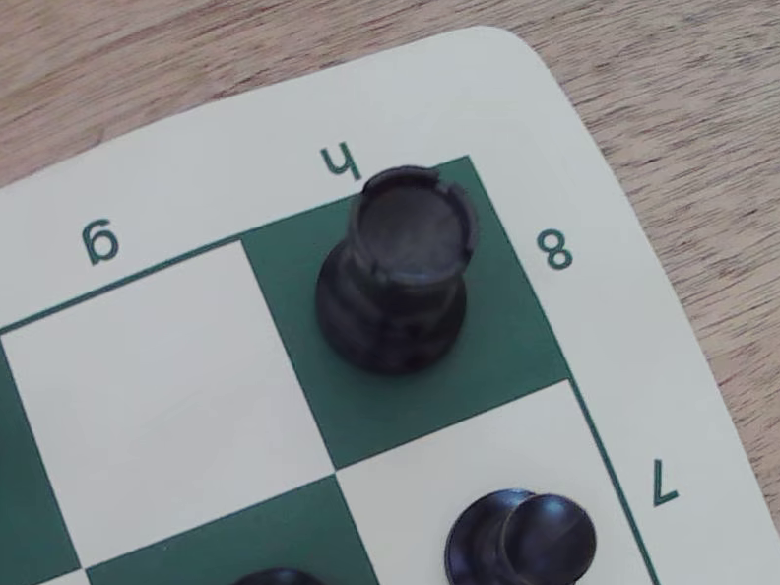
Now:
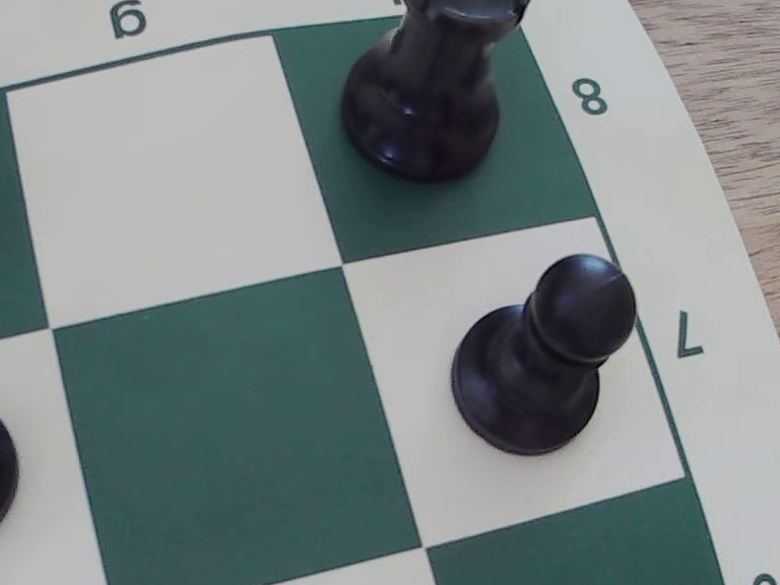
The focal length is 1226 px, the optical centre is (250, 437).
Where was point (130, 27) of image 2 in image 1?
[104, 250]
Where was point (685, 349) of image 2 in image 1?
[661, 495]
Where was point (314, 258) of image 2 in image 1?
[309, 469]
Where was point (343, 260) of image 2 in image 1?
[335, 467]
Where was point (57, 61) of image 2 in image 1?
[42, 296]
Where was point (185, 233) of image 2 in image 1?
[189, 461]
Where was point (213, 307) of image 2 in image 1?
[223, 530]
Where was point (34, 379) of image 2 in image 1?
out of view
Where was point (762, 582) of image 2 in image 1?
out of view
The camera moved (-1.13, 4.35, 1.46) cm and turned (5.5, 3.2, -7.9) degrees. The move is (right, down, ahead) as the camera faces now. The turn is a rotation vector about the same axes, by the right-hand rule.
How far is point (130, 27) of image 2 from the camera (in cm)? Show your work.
Same point in image 1: (104, 250)
Lens distortion: too large to triangulate
Depth ≈ 16.2 cm
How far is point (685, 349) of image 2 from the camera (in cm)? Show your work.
Same point in image 1: (661, 495)
Lens distortion: too large to triangulate
Depth ≈ 15.4 cm
